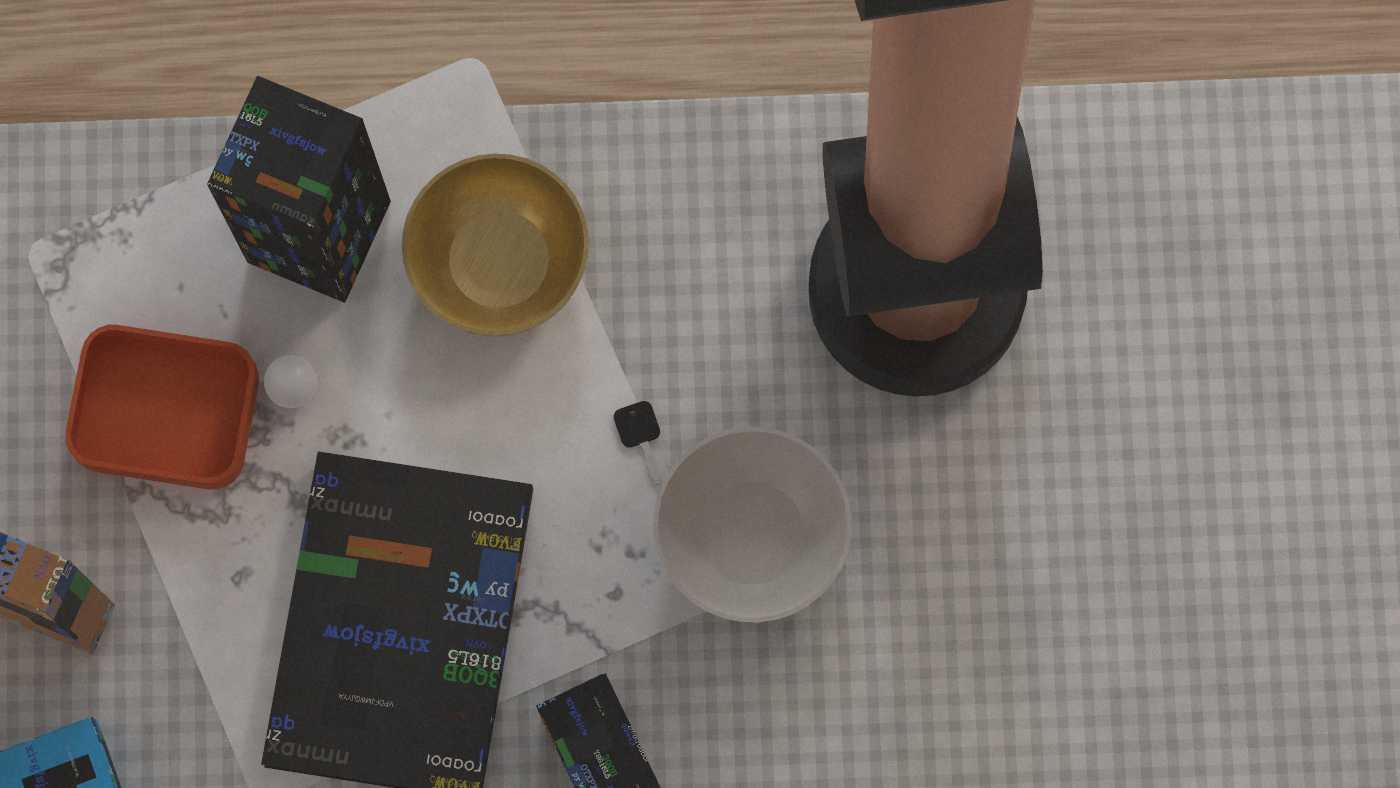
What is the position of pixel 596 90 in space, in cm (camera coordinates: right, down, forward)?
(-9.2, -27.0, 346.0)

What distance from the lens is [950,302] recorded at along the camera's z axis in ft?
7.758

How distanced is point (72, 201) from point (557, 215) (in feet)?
1.037

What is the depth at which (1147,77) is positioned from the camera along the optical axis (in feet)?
11.343

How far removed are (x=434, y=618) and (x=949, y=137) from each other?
0.554 metres

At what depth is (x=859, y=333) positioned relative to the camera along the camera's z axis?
2457mm

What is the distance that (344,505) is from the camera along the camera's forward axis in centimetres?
245.5

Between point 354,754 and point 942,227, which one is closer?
point 942,227

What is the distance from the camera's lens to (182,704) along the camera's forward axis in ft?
8.030

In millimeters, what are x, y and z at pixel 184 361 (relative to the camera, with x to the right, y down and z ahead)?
(-330, -21, 2489)

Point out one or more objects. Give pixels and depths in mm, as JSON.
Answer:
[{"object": "box", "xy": [300, 188], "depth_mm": 2311}, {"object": "tray", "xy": [162, 407], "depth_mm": 2483}]

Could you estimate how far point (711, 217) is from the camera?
2510 millimetres

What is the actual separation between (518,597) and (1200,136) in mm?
533

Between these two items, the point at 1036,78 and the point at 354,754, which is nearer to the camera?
the point at 354,754

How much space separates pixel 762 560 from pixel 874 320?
167mm

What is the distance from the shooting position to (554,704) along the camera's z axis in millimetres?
2386

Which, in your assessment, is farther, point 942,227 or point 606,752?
point 606,752

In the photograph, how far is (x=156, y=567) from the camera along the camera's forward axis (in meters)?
2.466
